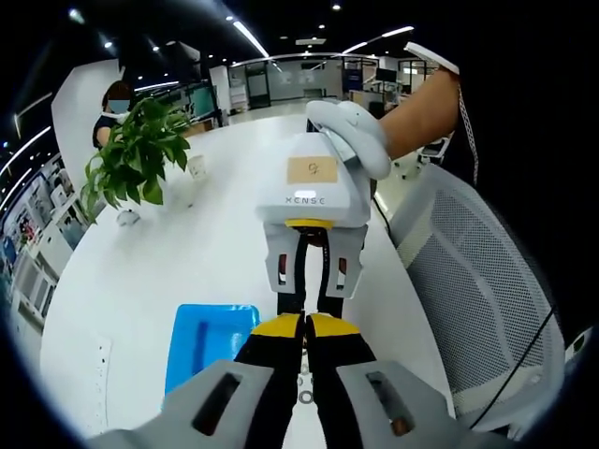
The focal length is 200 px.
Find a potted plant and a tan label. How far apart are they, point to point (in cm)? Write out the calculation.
Potted plant: pixel (148, 139), depth ≈ 33.3 cm
Tan label: pixel (316, 168), depth ≈ 9.6 cm
Offset across the image ≈ 41.8 cm
Depth offset = 33.3 - 9.6 = 23.7 cm
Straight-line distance = √(offset across the image² + depth offset²) = √(41.8² + 23.7²) = 48.1 cm
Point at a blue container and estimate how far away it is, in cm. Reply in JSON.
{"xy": [209, 332], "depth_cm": 24.1}
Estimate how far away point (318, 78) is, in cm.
495.9
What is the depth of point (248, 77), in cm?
475.4
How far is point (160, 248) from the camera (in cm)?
38.6
